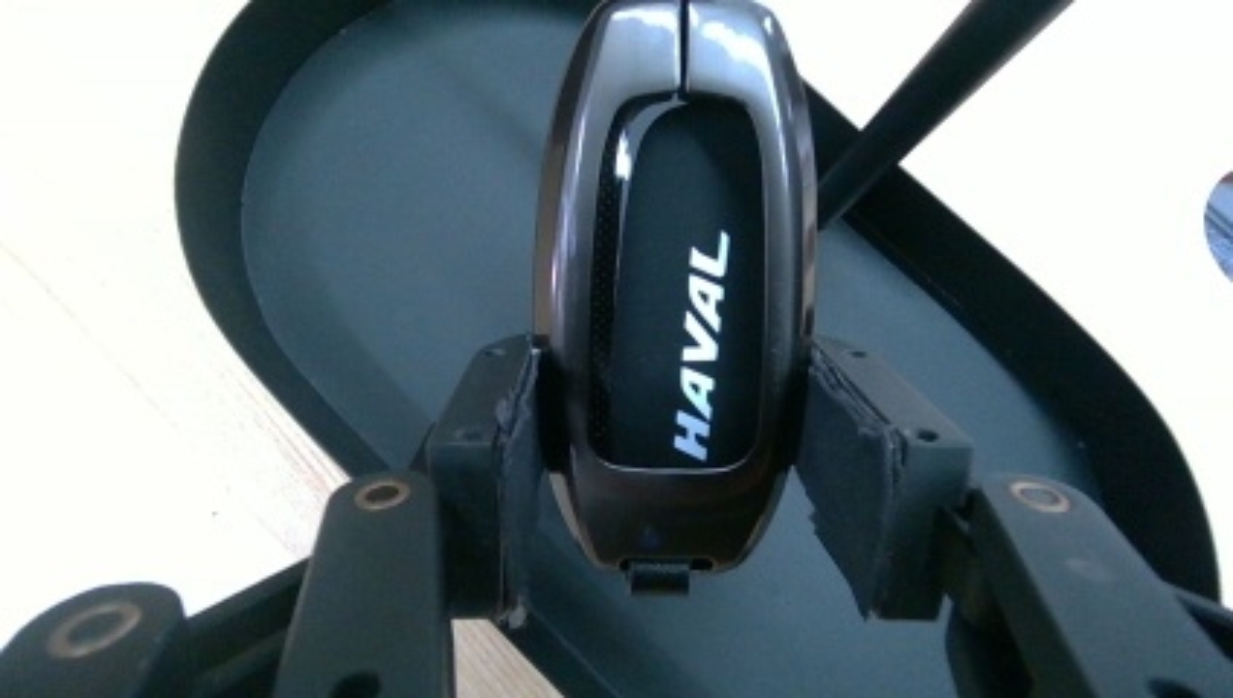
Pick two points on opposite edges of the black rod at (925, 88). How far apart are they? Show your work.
Real size ≈ 1.1 cm
Endpoints: (911, 73), (948, 114)
Size in the image = √((948 - 911)² + (114 - 73)²) = 55 px
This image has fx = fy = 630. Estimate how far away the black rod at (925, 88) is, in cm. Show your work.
Distance from the camera = focal length × real size / size in the image = 630 × 1.1 / 55 = 12.6 cm
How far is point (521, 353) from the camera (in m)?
0.094
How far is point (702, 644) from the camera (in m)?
0.172
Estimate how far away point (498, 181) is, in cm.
19.4
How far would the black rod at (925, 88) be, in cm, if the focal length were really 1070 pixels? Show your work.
Distance from the camera = focal length × real size / size in the image = 1070 × 1.1 / 55 = 21.4 cm
